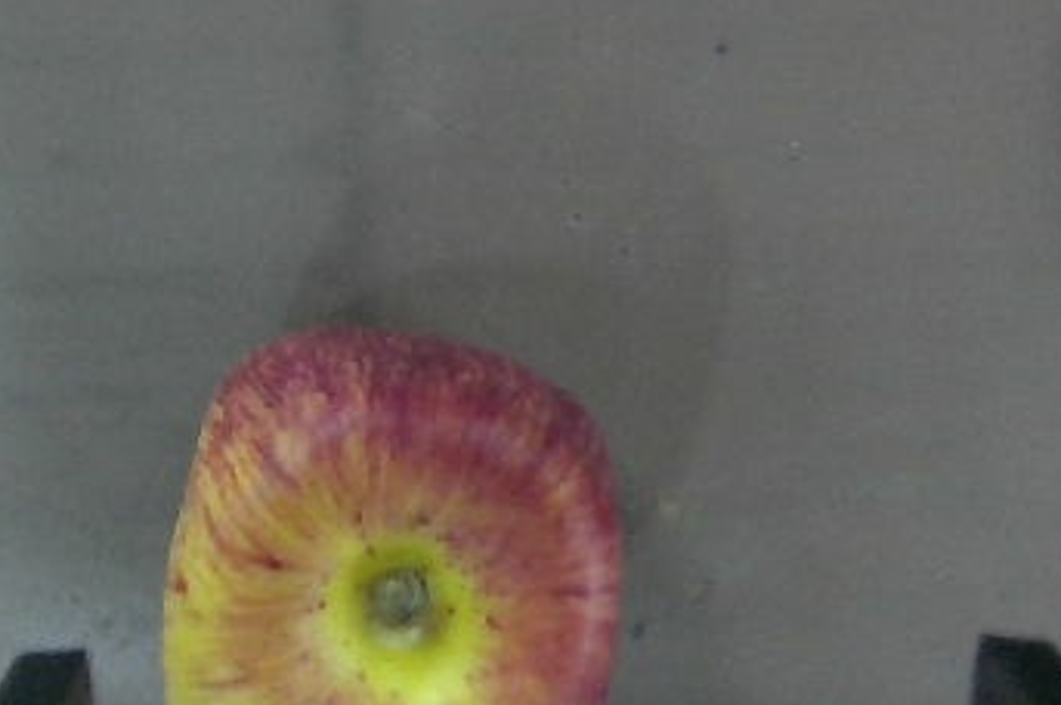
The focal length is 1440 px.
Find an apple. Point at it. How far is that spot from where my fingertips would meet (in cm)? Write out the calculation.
Where the fingertips would meet: pixel (524, 685), depth ≈ 16.0 cm
Apple: pixel (394, 579), depth ≈ 18.3 cm
Ahead = object depth - fingertip depth = 18.3 - 16.0 = 2.3 cm
Right of the fingertips ≈ -1.5 cm
Down from the fingertips ≈ -0.5 cm
Distance = √(ahead² + right² + down²) = √(2.3² + (-1.5)² + (-0.5)²) = 2.8 cm
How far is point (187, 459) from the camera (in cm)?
24.7
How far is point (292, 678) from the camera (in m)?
0.179
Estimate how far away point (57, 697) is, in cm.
13.6
